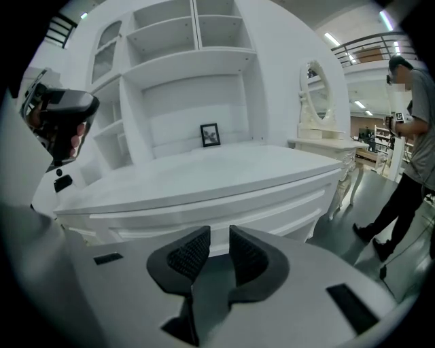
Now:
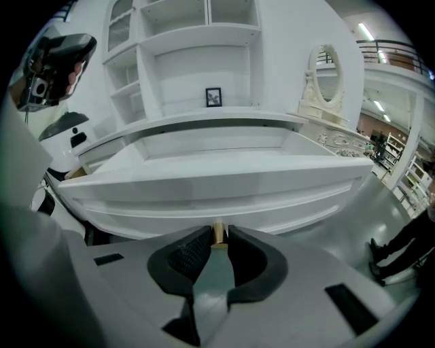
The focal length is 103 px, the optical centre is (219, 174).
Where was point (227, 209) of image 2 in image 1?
moved
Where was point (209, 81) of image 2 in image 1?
[203, 116]
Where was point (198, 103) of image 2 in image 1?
[194, 143]
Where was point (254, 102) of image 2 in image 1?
[256, 136]
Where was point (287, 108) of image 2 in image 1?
[288, 135]
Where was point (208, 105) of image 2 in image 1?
[205, 144]
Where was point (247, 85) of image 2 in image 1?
[245, 117]
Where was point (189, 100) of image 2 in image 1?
[183, 140]
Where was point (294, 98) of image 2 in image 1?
[293, 124]
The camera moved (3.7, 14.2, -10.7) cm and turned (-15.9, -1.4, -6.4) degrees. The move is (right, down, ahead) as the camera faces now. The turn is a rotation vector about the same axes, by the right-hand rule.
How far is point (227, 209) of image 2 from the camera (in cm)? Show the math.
In image 1: it moved, so can't triangulate
Estimated depth: about 11.1 cm
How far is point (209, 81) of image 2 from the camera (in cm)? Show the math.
In image 1: (203, 116)
Lens distortion: too large to triangulate
Estimated depth: about 63.5 cm
